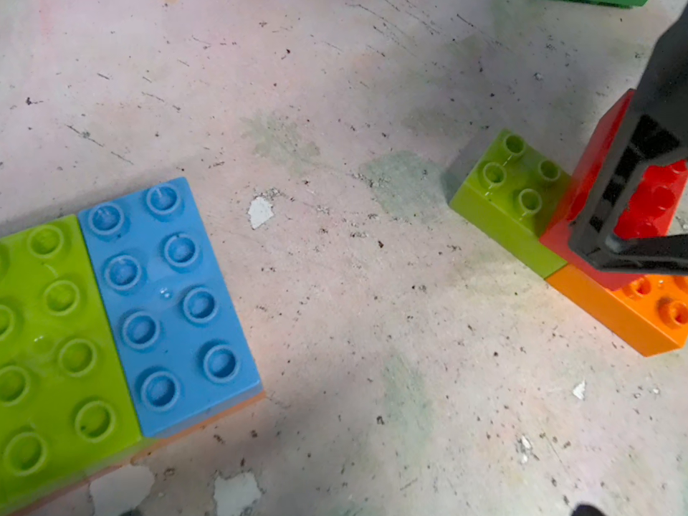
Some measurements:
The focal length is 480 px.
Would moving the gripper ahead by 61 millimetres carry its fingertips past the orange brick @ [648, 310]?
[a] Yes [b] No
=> b
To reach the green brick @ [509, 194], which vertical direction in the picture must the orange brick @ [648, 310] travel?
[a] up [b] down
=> a
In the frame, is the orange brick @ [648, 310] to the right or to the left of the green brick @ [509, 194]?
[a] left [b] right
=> b
